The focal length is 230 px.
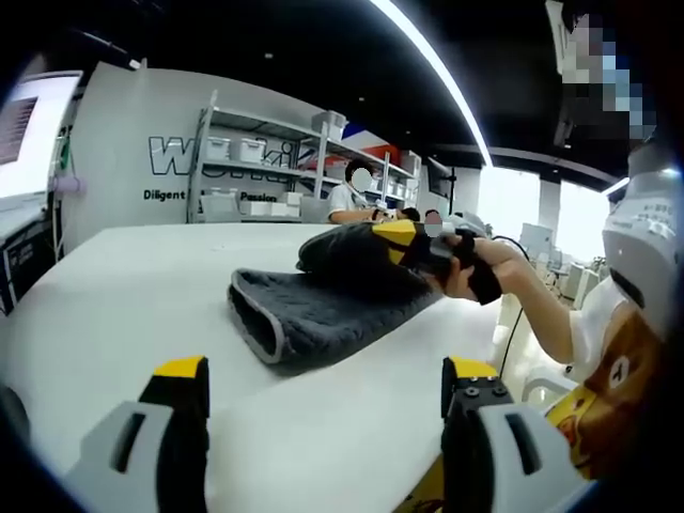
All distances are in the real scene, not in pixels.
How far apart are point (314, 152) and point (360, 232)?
3263mm

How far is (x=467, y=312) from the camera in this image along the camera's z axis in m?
0.330

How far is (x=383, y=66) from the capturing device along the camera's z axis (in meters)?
2.191

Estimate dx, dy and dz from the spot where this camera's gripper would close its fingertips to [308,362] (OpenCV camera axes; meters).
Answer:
(-0.024, 0.042, 0.060)

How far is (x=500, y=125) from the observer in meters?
2.798

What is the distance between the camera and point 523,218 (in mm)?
3946

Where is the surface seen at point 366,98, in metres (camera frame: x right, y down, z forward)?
(0.475, -2.737, 3.147)

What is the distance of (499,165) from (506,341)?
5.892 meters

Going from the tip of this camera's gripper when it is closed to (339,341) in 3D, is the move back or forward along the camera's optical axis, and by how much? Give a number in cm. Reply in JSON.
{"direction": "forward", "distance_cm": 6.8}

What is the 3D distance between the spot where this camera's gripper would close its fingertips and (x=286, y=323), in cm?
6.3

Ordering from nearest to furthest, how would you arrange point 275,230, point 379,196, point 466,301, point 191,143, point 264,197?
point 466,301
point 275,230
point 191,143
point 264,197
point 379,196

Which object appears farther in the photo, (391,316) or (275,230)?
(275,230)

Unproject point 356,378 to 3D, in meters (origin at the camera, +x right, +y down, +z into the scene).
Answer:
(0.016, 0.103, 0.175)

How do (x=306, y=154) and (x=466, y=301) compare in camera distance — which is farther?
(x=306, y=154)

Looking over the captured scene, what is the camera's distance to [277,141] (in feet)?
9.124

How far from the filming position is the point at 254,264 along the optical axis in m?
0.465

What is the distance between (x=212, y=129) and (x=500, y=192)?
5.901 meters

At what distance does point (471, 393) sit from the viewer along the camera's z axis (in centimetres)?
6.4

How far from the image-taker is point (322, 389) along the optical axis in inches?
6.21

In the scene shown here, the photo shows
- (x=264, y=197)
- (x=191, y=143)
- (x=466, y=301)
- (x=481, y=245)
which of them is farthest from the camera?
(x=264, y=197)

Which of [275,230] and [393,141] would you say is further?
[393,141]

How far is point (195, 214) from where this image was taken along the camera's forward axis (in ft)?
6.606

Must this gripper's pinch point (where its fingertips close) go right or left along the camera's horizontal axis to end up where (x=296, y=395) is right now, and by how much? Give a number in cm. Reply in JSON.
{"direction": "left", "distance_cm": 2.9}

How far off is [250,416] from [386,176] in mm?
4239

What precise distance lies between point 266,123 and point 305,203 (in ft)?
3.635

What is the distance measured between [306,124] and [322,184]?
3.397 feet

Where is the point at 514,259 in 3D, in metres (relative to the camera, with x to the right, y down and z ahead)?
(0.209, 0.001, 0.208)
